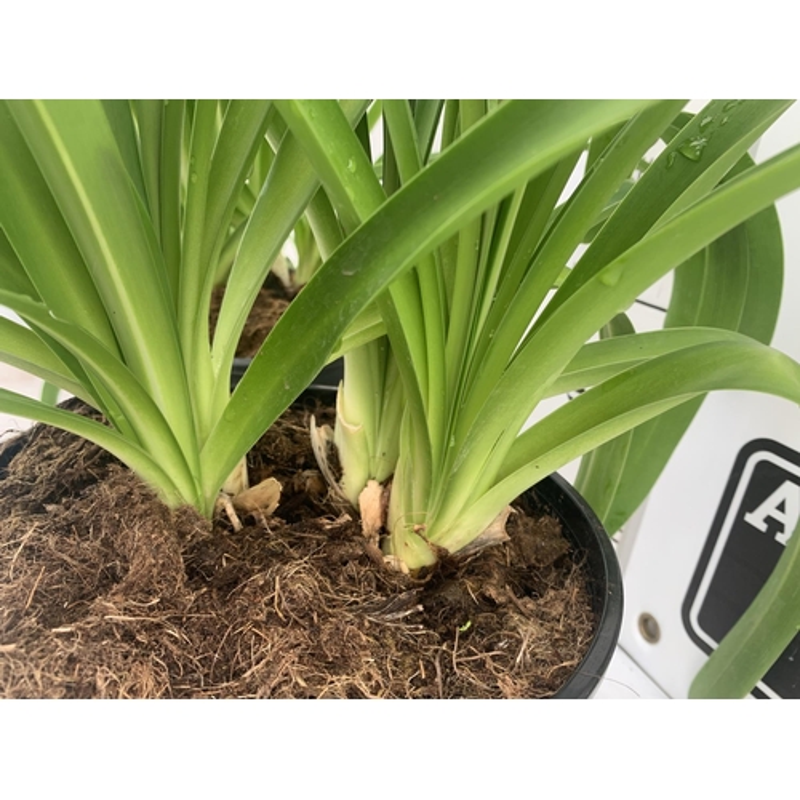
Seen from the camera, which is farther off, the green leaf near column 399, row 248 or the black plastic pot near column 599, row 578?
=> black plastic pot
